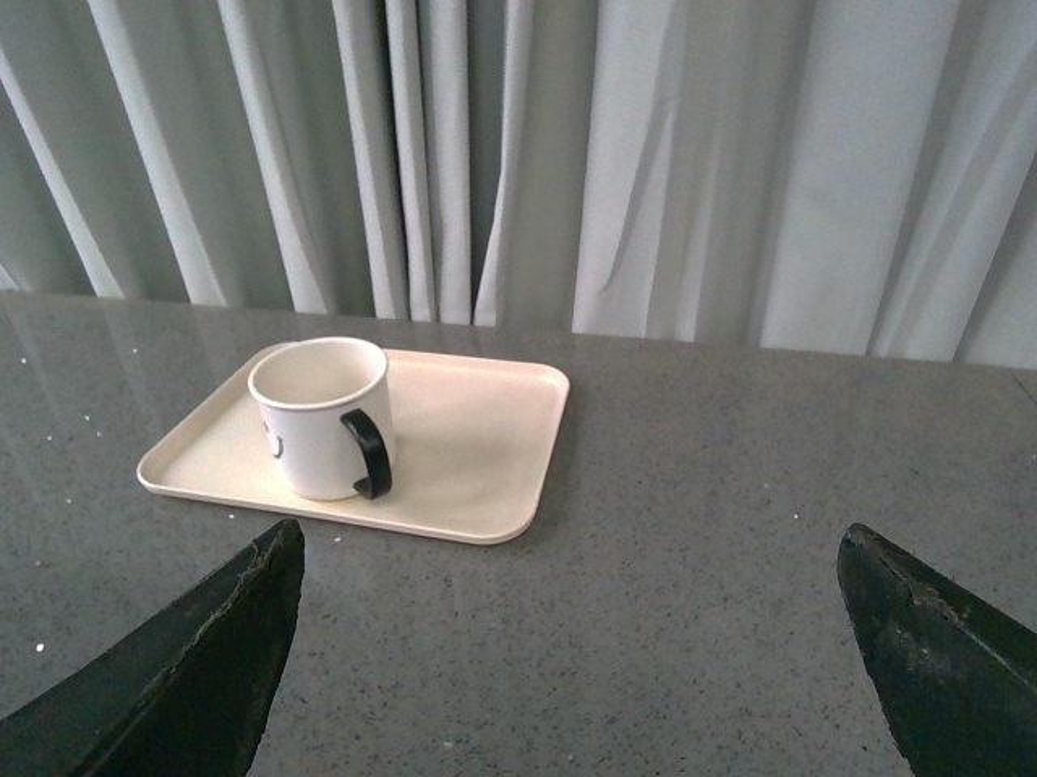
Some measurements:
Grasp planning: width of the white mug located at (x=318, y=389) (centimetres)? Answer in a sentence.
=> The real-world width of the white mug located at (x=318, y=389) is close to 8.3 cm.
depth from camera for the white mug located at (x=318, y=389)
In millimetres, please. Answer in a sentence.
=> The white mug located at (x=318, y=389) is at a depth of 495 mm.
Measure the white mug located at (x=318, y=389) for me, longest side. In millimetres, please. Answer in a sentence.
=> The length of the white mug located at (x=318, y=389) is about 120 mm.
